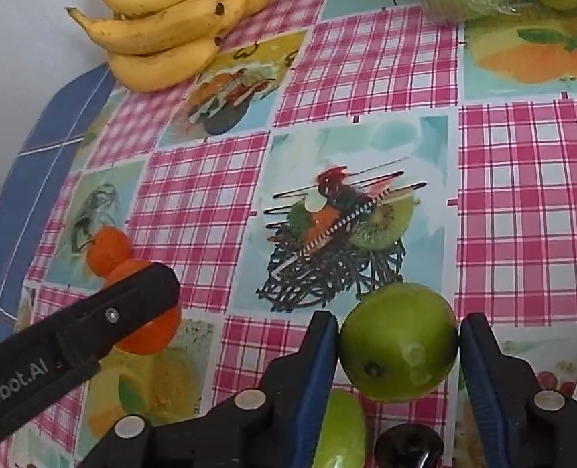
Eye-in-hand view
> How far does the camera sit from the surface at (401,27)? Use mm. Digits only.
271
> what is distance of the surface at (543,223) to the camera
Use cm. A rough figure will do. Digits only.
16
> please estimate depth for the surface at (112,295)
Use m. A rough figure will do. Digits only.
0.13
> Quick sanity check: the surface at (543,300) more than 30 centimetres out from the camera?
No.
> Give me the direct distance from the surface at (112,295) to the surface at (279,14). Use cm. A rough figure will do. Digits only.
33
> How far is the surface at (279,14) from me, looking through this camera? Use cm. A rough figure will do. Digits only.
36
